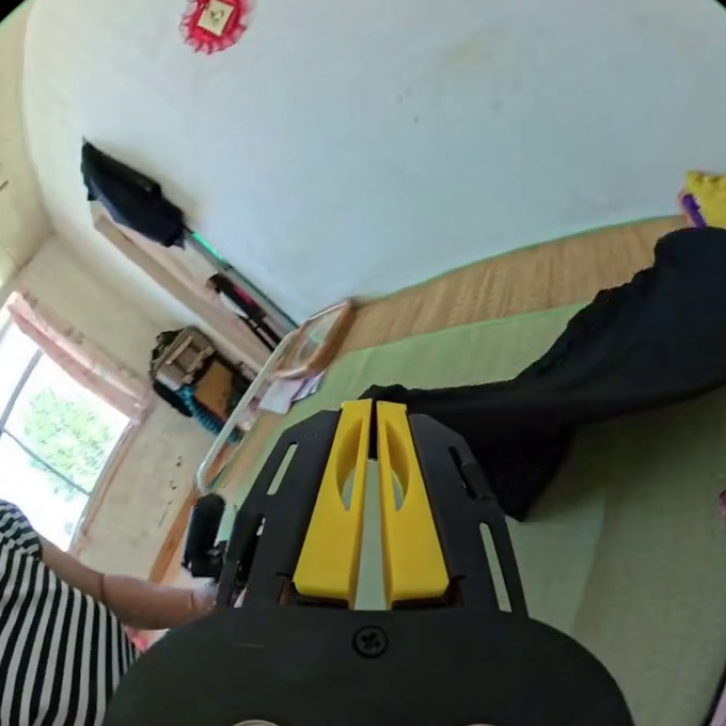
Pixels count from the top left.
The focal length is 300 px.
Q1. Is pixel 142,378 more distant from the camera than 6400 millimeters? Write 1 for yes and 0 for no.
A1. 0

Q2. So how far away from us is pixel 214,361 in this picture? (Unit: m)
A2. About 3.254 meters.

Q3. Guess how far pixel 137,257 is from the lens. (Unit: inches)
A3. About 95.9 inches.

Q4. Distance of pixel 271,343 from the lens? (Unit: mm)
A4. About 2063 millimeters.

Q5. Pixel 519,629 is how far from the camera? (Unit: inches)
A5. About 1.5 inches.

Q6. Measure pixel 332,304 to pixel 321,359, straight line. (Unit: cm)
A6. About 41.7 centimeters.

